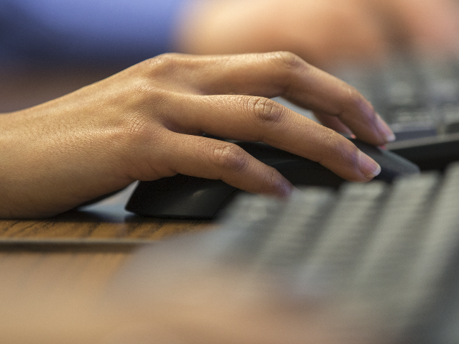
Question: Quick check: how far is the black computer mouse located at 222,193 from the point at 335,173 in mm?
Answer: Around 44mm.

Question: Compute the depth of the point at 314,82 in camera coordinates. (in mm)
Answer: Around 376mm.

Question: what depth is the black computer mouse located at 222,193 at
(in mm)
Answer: Around 343mm.

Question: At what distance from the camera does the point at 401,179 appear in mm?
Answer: Around 355mm.

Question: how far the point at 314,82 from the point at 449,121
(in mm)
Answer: Around 60mm.

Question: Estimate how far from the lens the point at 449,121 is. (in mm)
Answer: Around 386mm.

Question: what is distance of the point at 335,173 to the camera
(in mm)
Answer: Around 352mm.

